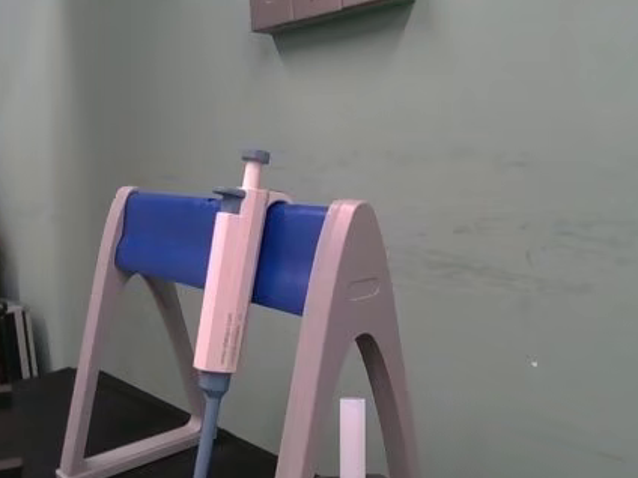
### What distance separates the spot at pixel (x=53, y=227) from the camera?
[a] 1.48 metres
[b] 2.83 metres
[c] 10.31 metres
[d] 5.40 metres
[a] 1.48 metres

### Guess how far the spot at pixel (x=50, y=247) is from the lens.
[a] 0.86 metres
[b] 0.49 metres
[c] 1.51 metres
[c] 1.51 metres

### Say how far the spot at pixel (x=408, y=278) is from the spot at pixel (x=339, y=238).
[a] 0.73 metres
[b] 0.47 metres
[b] 0.47 metres

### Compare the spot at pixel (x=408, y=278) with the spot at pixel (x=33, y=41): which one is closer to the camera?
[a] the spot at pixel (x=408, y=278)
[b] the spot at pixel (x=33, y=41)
[a] the spot at pixel (x=408, y=278)

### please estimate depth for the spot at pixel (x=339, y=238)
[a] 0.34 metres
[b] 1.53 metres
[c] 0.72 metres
[a] 0.34 metres

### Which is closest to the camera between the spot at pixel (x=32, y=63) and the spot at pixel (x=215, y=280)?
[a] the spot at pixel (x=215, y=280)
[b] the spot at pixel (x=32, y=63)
[a] the spot at pixel (x=215, y=280)

